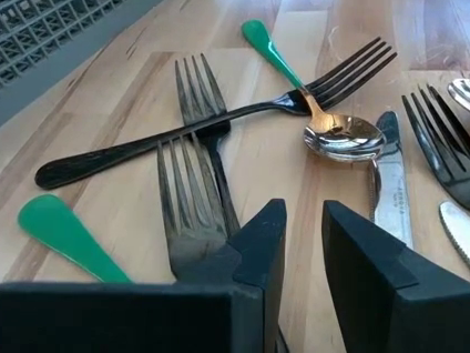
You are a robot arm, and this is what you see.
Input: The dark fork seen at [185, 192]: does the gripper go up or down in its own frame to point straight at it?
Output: Move down.
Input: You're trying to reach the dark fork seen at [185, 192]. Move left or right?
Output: Left, as far as I can tell.
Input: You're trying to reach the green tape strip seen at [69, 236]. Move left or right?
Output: Left, as far as I can tell.
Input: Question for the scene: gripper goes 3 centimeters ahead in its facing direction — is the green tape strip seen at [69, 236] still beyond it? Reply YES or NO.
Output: YES
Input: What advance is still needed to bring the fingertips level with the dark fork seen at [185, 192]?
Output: Around 6.8 centimeters to go.
